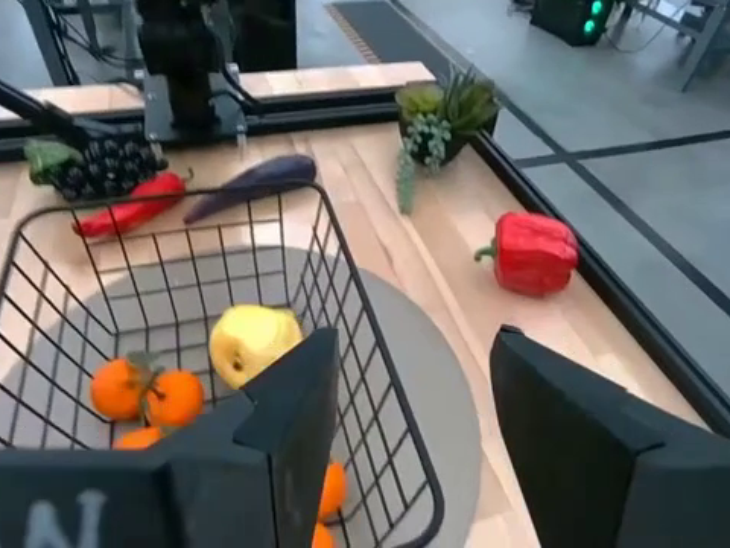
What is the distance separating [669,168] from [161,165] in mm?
2560

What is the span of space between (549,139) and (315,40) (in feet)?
5.311

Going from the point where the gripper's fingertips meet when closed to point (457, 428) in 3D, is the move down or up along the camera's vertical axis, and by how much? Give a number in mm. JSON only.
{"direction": "down", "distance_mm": 106}

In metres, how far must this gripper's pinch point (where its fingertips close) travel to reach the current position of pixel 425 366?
0.334

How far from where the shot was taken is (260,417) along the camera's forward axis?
0.067m

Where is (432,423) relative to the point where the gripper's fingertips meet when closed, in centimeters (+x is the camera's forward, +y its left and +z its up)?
(28.7, -4.3, -10.3)

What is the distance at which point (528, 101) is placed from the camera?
2.772m

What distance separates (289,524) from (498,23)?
411.4 centimetres

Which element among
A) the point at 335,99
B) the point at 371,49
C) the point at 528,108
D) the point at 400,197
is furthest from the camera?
the point at 371,49

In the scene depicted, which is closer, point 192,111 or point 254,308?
point 254,308

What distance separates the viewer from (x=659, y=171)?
2.371m

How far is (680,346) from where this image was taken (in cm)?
46.0

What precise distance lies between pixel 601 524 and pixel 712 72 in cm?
422.7

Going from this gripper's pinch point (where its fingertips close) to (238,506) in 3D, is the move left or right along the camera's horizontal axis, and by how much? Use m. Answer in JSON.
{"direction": "left", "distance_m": 0.025}

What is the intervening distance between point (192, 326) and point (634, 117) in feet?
9.846

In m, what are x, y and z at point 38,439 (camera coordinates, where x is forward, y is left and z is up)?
(0.361, 0.241, -0.122)

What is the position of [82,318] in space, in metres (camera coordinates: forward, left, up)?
(0.441, 0.254, -0.040)

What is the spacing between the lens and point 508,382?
3.68 inches

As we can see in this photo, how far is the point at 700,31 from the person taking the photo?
305.3 cm

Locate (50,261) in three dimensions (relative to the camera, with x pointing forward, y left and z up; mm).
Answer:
(487, 313, 13)

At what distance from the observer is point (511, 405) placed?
9.3 cm

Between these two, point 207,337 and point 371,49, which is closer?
point 207,337

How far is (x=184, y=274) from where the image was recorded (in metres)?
0.487

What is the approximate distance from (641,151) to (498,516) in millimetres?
2646

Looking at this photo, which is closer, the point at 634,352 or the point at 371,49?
the point at 634,352

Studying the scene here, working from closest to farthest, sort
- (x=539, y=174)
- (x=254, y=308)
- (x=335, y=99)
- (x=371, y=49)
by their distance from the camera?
1. (x=254, y=308)
2. (x=335, y=99)
3. (x=539, y=174)
4. (x=371, y=49)

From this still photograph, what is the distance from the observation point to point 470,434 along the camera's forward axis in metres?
0.393
